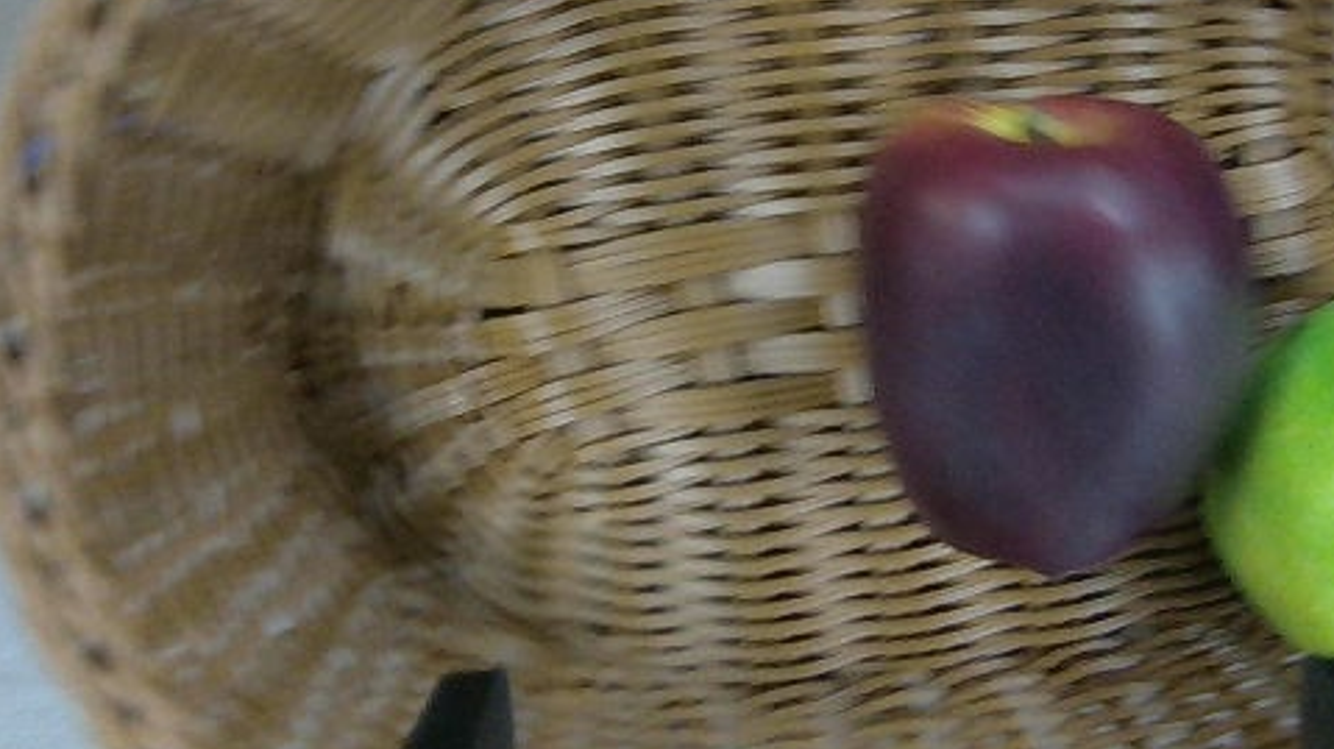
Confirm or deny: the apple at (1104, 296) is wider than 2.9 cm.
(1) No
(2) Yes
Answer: 2
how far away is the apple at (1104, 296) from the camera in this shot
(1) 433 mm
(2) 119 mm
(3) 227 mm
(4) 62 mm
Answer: 3
